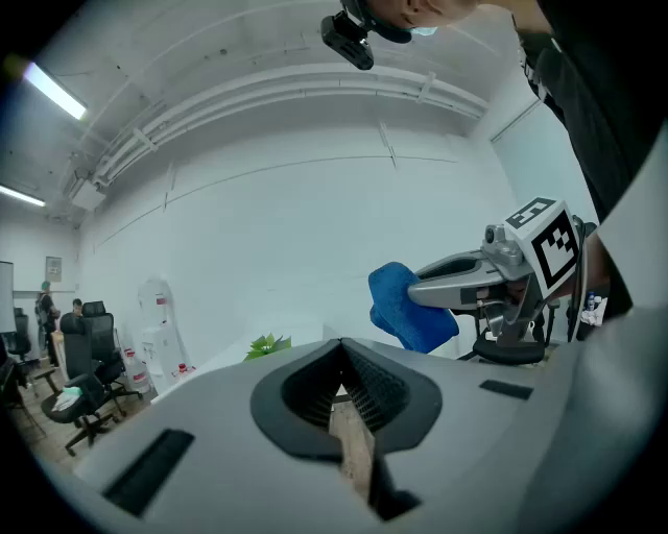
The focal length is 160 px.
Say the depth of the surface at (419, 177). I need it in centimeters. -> 121.9
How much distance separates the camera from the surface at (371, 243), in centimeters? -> 119.4
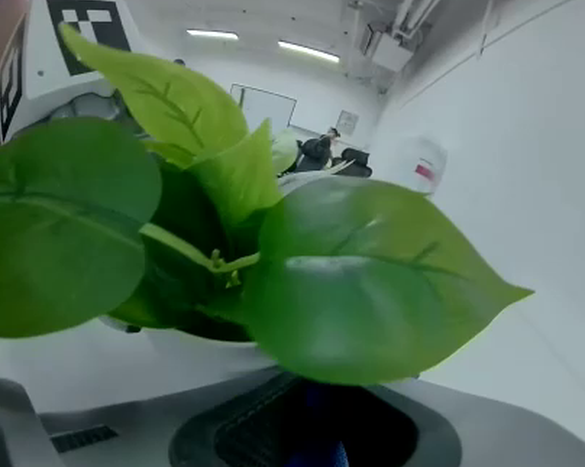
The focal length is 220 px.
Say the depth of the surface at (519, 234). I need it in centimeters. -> 52.1
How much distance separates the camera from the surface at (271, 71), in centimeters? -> 487.7
